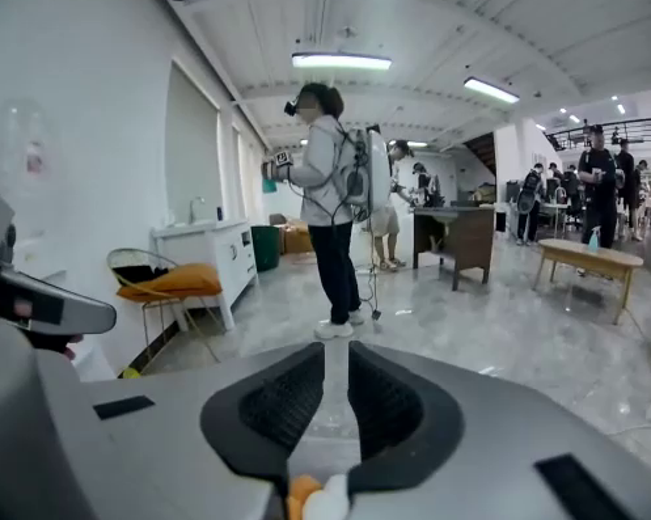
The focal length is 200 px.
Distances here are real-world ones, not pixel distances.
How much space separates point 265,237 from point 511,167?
562.3cm

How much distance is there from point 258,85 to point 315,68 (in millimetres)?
1012

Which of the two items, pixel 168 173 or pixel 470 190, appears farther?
pixel 470 190

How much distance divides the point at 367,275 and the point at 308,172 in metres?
1.707

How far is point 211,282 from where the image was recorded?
39.51 inches

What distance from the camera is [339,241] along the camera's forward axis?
1120mm

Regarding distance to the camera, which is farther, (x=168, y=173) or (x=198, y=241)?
(x=168, y=173)

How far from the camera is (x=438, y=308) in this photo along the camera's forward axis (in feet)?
4.833

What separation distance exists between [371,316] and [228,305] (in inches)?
43.86

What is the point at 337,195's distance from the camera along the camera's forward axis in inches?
40.16

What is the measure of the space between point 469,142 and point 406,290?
18.104 ft

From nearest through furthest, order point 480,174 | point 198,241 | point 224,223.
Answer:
point 198,241 → point 224,223 → point 480,174

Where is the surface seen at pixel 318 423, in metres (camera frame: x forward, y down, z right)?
(0.719, 0.692, -0.037)

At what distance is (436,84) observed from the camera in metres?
2.422

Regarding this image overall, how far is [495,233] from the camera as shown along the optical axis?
374.5 cm

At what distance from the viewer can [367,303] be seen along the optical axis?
1736mm

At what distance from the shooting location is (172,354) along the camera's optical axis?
1.143 metres

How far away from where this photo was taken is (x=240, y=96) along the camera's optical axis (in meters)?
2.472

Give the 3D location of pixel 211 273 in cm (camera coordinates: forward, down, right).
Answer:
(109.3, 8.5, -67.0)

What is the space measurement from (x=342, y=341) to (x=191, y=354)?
102.3 cm

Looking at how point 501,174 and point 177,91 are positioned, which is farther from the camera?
point 501,174

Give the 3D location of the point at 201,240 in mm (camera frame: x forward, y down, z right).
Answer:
(1298, -127, -891)

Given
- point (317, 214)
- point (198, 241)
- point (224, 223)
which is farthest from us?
point (224, 223)
